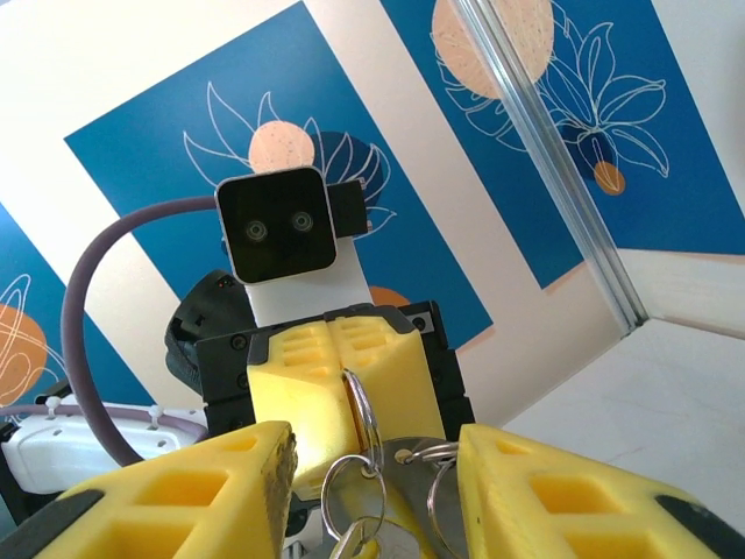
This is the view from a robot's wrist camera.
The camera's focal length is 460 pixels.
- In the wrist view, how should the gripper be shifted to sit in line with the grey metal tag at pixel (402, 467)? Give it in inches. Leave out the unit. Use signs: + is right and down.
= +0.2, +0.7
- How far back from the lens is the grey metal tag at pixel (402, 467)? Give it in inches. Leave out the unit.
= 4.3
